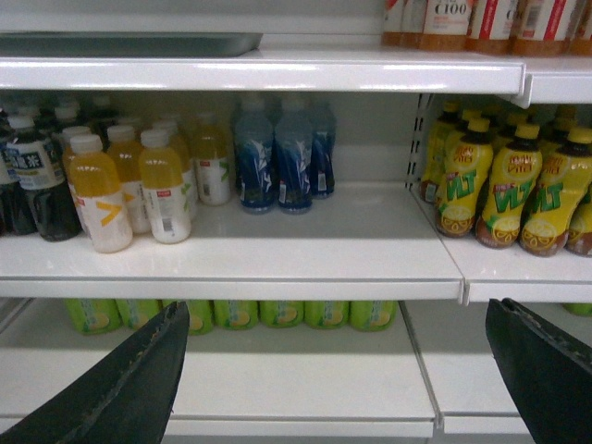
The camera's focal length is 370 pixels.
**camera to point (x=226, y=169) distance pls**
29.7 inches

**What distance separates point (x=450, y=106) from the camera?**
28.0 inches

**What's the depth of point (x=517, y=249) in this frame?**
25.3 inches

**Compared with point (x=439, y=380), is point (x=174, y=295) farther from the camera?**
no

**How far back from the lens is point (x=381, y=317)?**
31.6 inches

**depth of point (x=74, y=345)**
31.1 inches

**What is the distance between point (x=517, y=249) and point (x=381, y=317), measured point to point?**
11.9 inches

